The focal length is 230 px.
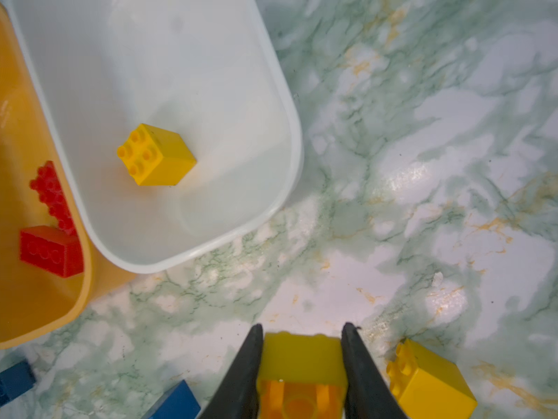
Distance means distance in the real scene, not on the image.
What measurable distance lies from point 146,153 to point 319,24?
16.0 centimetres

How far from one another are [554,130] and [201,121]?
25.8cm

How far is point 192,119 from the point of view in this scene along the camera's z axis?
212mm

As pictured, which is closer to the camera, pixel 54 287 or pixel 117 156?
pixel 117 156

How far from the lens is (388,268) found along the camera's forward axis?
6.89 inches

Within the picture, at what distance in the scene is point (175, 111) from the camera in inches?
8.54

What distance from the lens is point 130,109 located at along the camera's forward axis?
22.7cm

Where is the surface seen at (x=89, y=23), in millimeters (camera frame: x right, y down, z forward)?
(-165, -153, 218)

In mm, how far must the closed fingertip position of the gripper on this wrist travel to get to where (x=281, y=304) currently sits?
113

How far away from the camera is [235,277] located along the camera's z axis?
216mm

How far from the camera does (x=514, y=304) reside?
15.1 cm

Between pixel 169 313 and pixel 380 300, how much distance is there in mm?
198

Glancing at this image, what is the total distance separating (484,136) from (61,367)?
467 millimetres

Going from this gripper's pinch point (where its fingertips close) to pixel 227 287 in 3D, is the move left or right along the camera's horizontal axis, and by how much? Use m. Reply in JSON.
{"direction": "left", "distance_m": 0.053}

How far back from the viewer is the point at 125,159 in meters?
0.187

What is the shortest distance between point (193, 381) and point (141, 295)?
0.094 meters

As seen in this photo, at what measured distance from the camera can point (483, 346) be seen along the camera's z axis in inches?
6.26

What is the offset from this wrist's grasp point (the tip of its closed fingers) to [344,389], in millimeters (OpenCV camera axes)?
(12, 1, -27)

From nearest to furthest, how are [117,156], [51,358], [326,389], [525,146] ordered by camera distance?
1. [326,389]
2. [525,146]
3. [117,156]
4. [51,358]

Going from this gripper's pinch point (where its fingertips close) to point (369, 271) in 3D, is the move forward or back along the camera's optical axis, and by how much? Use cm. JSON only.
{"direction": "forward", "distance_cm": 8.4}

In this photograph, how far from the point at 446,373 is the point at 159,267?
0.199m

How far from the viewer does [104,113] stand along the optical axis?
0.686 ft

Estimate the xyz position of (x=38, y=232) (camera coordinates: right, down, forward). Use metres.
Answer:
(-0.238, 0.021, 0.256)

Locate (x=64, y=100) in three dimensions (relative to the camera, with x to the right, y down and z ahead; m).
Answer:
(-0.155, -0.074, 0.183)

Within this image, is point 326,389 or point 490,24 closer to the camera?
point 326,389

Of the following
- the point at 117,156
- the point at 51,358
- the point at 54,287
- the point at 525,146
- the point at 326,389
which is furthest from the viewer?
the point at 51,358

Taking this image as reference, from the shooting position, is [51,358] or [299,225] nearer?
[299,225]
